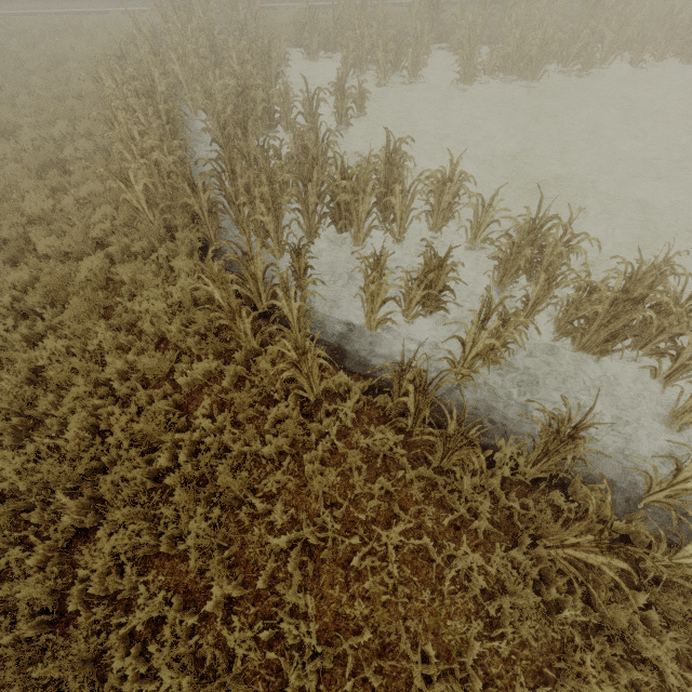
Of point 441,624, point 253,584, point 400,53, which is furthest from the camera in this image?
point 400,53

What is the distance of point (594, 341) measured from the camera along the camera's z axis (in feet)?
17.8

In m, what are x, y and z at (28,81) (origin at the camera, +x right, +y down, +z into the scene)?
(-11.21, -9.34, 12.23)

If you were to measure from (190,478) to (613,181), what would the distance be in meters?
11.6

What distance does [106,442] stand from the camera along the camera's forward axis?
16.4 ft

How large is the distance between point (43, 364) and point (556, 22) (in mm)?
16270

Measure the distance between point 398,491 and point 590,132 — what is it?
1181 cm

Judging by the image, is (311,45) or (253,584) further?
(311,45)

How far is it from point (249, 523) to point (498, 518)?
127 inches

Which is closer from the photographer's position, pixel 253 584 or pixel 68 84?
pixel 253 584

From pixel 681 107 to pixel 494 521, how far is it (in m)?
14.1

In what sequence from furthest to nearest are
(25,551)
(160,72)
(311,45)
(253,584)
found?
(311,45), (160,72), (25,551), (253,584)

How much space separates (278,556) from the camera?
434cm

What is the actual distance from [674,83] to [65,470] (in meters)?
19.1

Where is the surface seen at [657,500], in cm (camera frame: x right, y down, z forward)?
(377, 186, 418)

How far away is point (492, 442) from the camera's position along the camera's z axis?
4.57 m

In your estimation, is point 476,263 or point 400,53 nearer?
point 476,263

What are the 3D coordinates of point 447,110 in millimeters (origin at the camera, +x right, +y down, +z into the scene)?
(3326, -7737, 11383)

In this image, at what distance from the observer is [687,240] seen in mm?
7594

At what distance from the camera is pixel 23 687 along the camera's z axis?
351 cm

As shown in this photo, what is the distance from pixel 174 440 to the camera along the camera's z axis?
504cm

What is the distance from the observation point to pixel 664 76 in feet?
38.4

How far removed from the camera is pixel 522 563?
3.79 m
